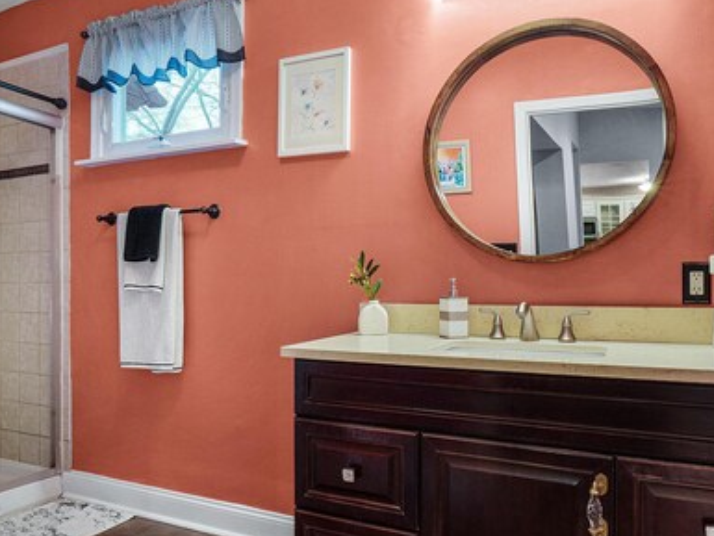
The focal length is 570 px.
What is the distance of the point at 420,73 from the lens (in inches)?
84.2

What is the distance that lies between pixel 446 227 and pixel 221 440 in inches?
52.3

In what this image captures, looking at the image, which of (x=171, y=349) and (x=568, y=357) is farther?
(x=171, y=349)

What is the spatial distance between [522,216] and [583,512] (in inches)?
38.6

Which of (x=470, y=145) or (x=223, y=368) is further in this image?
(x=223, y=368)

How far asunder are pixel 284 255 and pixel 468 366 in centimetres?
112

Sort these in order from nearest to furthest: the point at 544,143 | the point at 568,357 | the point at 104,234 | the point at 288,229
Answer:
the point at 568,357, the point at 544,143, the point at 288,229, the point at 104,234

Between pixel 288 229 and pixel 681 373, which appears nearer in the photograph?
pixel 681 373

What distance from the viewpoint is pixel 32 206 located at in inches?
118

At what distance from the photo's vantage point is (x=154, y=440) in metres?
2.60

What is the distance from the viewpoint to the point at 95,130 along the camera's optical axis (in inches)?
110

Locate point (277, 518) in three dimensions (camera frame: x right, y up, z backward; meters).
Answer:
(-0.33, -1.04, -2.27)

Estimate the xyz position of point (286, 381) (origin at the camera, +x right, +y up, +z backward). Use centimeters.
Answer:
(-29, -47, -230)

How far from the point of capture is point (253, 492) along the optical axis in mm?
2346

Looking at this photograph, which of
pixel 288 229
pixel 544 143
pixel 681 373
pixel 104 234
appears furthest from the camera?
pixel 104 234

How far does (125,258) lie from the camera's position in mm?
2525

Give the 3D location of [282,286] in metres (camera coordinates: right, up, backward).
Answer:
(-0.31, -0.08, -2.34)

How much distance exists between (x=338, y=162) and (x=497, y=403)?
1206mm

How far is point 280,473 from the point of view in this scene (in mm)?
2286

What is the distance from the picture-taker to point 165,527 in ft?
8.06

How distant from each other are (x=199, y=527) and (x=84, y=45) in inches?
92.8

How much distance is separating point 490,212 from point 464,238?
0.12 m

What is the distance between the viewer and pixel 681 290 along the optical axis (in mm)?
1759
